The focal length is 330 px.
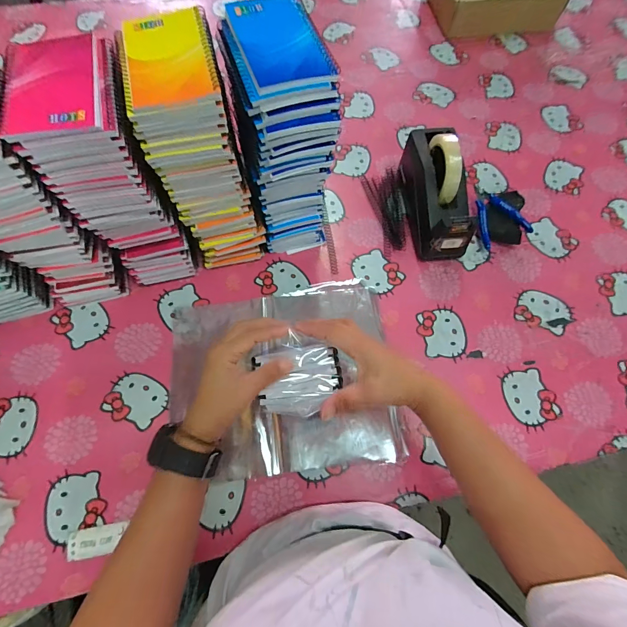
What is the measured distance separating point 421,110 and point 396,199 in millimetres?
256

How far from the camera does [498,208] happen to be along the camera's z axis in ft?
1.90

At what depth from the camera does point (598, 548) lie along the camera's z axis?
0.28 m

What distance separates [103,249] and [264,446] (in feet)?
1.16

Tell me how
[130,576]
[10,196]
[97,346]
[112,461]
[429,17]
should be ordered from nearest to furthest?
[130,576] → [10,196] → [112,461] → [97,346] → [429,17]

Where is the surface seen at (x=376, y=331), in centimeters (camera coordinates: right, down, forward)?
(9.8, 2.8, 52.3)

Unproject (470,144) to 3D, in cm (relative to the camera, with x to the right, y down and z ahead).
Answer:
(31.4, -34.0, 67.2)

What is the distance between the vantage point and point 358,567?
0.826 ft

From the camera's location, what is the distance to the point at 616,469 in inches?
46.09

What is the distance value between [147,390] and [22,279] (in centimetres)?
23.0

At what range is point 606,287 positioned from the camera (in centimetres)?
55.9

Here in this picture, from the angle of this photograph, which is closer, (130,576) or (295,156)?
(130,576)

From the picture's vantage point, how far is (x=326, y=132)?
37.0 centimetres

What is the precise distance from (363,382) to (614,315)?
49.3cm

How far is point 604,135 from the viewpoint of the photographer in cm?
69.4

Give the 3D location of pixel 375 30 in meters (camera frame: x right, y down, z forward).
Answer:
(0.151, -0.688, 0.814)

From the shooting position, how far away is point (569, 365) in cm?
51.7

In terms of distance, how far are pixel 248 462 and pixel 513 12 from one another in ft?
3.63

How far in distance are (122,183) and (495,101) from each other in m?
0.77

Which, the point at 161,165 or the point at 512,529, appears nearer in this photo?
the point at 512,529

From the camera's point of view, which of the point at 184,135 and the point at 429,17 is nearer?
the point at 184,135

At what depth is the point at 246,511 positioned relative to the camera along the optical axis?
43.4 centimetres

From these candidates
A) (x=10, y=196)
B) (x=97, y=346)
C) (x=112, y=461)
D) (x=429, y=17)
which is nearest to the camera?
(x=10, y=196)
